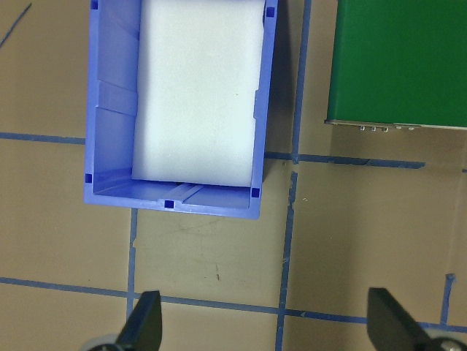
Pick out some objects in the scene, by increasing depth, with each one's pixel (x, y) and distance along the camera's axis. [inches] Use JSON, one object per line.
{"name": "green box", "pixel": [395, 62], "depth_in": 16.0}
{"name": "blue plastic bin", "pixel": [112, 98], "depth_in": 16.2}
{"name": "white foam sheet", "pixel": [199, 63], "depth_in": 18.4}

